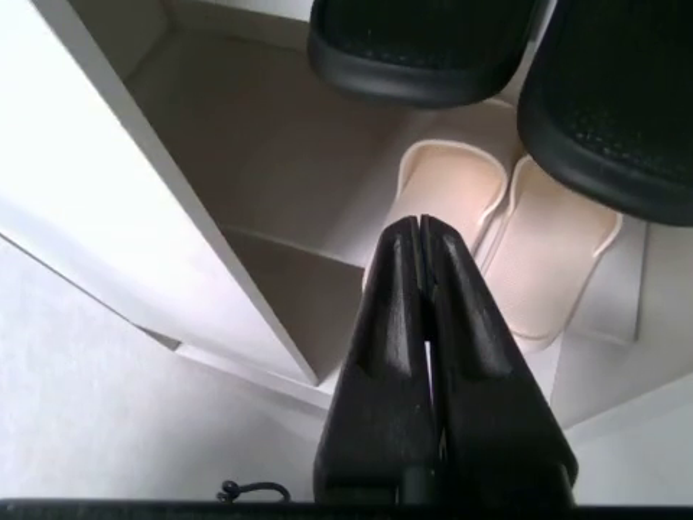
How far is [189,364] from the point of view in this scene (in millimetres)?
742

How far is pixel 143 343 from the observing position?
78.7 centimetres

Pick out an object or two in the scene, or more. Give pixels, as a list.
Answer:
- cream slippers [562,253]
- black slippers [677,101]

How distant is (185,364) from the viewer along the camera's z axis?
74.5cm

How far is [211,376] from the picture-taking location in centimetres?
72.8
